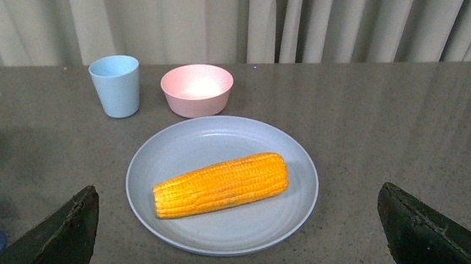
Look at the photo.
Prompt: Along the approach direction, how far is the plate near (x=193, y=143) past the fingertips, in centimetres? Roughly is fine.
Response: 32

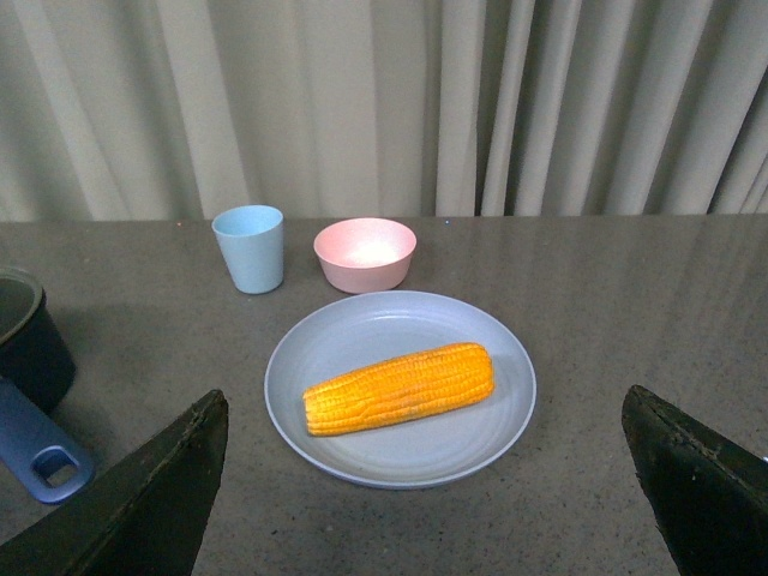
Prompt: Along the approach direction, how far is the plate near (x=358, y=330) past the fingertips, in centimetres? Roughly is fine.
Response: 32

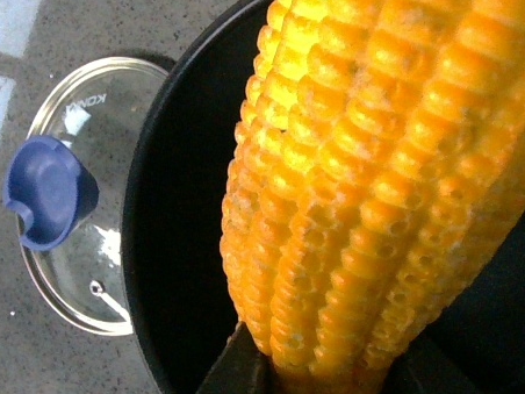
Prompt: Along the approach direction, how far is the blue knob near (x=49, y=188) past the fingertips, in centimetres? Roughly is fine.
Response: 13

